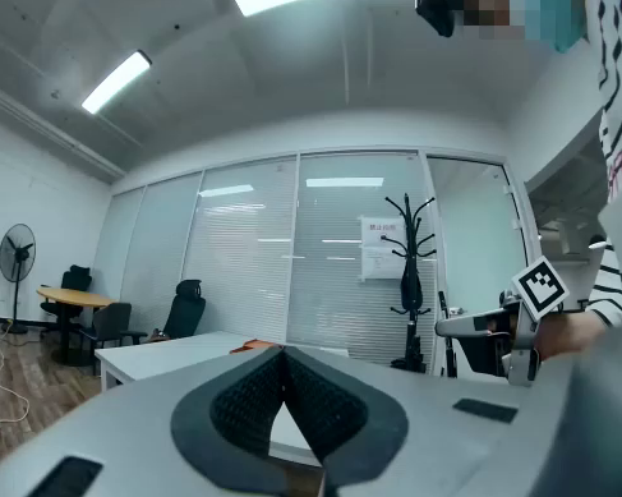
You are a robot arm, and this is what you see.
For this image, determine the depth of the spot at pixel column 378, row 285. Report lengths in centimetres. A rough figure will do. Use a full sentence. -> In camera coordinates, the spot at pixel column 378, row 285 has a depth of 135cm.
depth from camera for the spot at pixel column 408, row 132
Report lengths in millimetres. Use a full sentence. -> In camera coordinates, the spot at pixel column 408, row 132 has a depth of 1645mm.
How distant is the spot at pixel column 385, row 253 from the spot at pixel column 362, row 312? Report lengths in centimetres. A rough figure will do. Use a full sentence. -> The Euclidean distance from the spot at pixel column 362, row 312 to the spot at pixel column 385, row 253 measures 45cm.
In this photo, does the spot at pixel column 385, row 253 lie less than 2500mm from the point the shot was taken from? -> yes
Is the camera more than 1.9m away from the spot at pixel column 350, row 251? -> no
